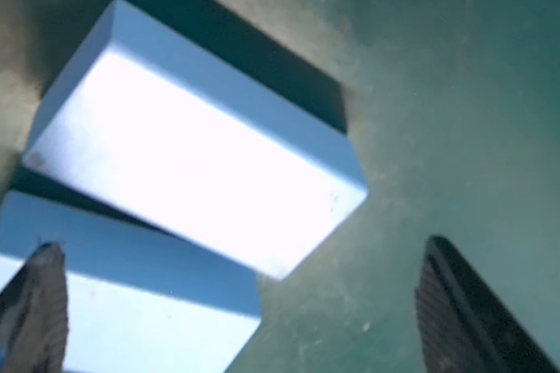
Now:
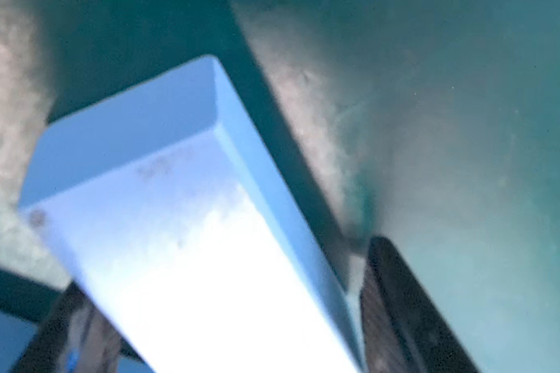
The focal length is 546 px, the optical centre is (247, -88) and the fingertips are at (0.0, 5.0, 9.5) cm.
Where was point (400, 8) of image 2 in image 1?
out of view
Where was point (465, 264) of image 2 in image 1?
[447, 115]
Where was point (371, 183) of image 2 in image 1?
[356, 53]
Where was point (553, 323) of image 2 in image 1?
[533, 164]
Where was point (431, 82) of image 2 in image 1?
out of view
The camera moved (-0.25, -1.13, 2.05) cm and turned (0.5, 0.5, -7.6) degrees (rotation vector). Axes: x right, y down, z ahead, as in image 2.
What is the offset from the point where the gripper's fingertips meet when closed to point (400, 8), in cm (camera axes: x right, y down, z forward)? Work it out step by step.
Same point in image 1: out of view, so can't triangulate
Estimated depth ≈ 7.6 cm
Right of the camera = (x - centre x) · depth / focal length = (400 - 247) · 7.6 / 546 = 2.1 cm
Down from the camera = (y - centre y) · depth / focal length = (8 - (-88)) · 7.6 / 546 = 1.3 cm
From the fingertips = (right, down, depth) - fingertips = (2.1, 1.3, 7.6) - (0.0, 5.0, 9.5) = (2.1, -3.7, -1.9) cm
Is that point where the fingertips would close? no
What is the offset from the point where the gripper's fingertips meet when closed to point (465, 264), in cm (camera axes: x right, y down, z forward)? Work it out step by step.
Same point in image 1: (447, 115)
Lens distortion: small
Without the rotation = (447, 115) rotated by (-0.5, -0.5, 7.6) degrees = (413, 144)
Parallax in y = 144 - 264 = -120 px
Pixels from centre = 144 - (-88) = 232 px
Depth = (focal length · move down - pixels from centre · move ahead) / parallax = (546 · (-1.13) - 232 · 2.05) / (-120) = (-616.98 - 475.6) / (-120) = -1092.58 / (-120) = 9.1 cm
Right of the camera ≈ 3.6 cm
Down from the camera ≈ 5.5 cm
From the fingertips = (right, down, depth) - fingertips = (3.6, 5.5, 9.1) - (0.0, 5.0, 9.5) = (3.6, 0.5, -0.4) cm
Is that point where the fingertips would close? maybe
